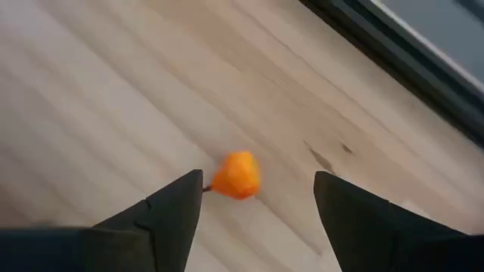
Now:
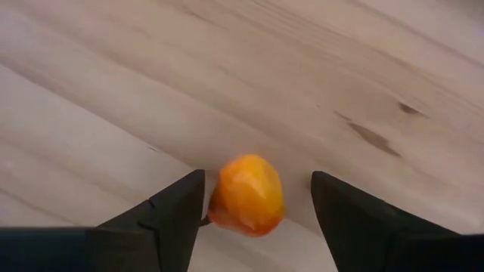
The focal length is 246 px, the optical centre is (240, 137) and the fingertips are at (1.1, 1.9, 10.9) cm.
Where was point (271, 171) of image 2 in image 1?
[256, 164]
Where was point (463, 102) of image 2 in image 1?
[379, 152]
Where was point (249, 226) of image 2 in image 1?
[236, 191]
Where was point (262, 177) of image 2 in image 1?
[250, 165]
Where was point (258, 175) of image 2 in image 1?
[247, 164]
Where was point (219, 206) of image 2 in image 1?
[220, 177]
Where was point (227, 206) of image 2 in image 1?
[224, 179]
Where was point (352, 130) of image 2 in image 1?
[310, 153]
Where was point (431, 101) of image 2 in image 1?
[360, 147]
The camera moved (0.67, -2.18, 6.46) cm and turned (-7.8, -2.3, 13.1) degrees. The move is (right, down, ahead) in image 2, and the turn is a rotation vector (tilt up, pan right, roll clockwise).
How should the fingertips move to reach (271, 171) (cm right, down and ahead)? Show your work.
Match in image 1: (256, 164)
Lens distortion: small
Without the rotation = (256, 164) rotated by (7.8, 2.3, -13.1) degrees = (268, 125)
Parallax in y = 125 − 171 = -46 px
Pixels from centre = 125 − 137 = -12 px
Depth = (focal length × move down − pixels from centre × move ahead) / parallax = (246 × (-2.18) − (-12) × 6.46) / (-46) = (-536.28 − (-77.52)) / (-46) = -458.76 / (-46) = 10.0 cm
Right of the camera = (x − centre x) × depth / focal length = (271 − 240) × 10.0 / 246 = 1.3 cm
Down from the camera = (y − centre y) × depth / focal length = (171 − 137) × 10.0 / 246 = 1.4 cm
From the fingertips = (right, down, depth) − fingertips = (1.3, 1.4, 10.0) − (1.1, 1.9, 10.9) = (0.2, -0.5, -0.9) cm
Would the fingertips close on that exact spot? yes
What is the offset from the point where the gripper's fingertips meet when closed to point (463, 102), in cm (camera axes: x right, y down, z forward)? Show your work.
Match in image 1: (379, 152)
Lens distortion: small
Without the rotation = (379, 152) rotated by (7.8, 2.3, -13.1) degrees = (390, 84)
Parallax in x = 390 − 463 = -73 px
Pixels from centre = 390 − 240 = 150 px
Depth = (focal length × move right − pixels from centre × move ahead) / parallax = (246 × 0.67 − 150 × 6.46) / (-73) = (164.82 − 969) / (-73) = -804.18 / (-73) = 11.0 cm
Right of the camera = (x − centre x) × depth / focal length = (463 − 240) × 11.0 / 246 = 10.0 cm
Down from the camera = (y − centre y) × depth / focal length = (102 − 137) × 11.0 / 246 = -1.6 cm
From the fingertips = (right, down, depth) − fingertips = (10.0, -1.6, 11.0) − (1.1, 1.9, 10.9) = (8.9, -3.5, 0.1) cm
Would the fingertips close on that exact spot? no
